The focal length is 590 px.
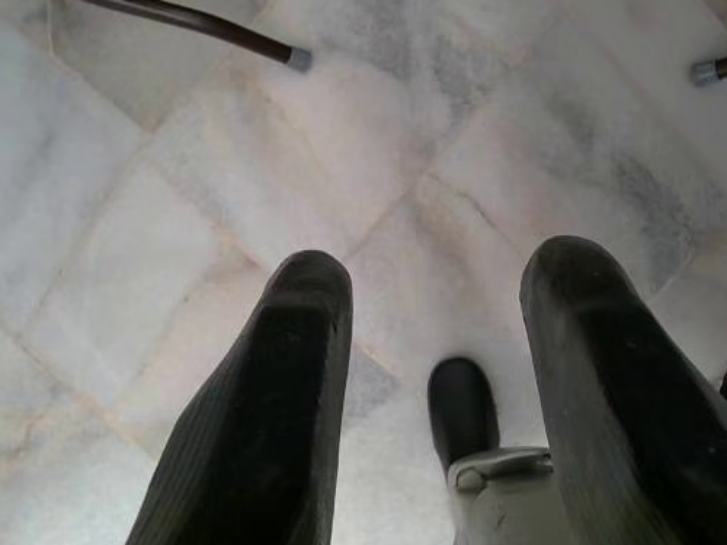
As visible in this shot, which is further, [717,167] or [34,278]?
[34,278]

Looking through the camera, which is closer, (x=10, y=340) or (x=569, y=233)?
(x=569, y=233)

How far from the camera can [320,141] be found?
681 mm

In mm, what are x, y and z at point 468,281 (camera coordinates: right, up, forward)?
(116, -9, 656)

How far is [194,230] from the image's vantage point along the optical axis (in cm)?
69.4

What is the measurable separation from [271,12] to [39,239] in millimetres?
378

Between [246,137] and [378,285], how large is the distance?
0.750 ft

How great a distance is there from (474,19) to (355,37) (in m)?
0.14

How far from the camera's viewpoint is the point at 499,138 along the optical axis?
0.66 m

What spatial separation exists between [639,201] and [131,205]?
1.879ft

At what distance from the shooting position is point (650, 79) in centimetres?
64.2

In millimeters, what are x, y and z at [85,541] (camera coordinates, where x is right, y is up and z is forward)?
(-310, -300, 701)

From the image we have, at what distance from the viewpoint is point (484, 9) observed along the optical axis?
0.67 meters

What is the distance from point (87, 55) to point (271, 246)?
321 mm

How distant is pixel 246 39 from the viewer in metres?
0.63

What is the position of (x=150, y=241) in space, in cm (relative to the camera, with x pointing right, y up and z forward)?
(-24.4, 3.6, 69.9)

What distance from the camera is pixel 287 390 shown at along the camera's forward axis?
0.210 feet

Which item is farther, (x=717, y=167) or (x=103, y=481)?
(x=103, y=481)

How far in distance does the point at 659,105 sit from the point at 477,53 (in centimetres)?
21.1

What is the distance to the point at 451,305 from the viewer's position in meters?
0.66

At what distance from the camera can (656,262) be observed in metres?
0.64
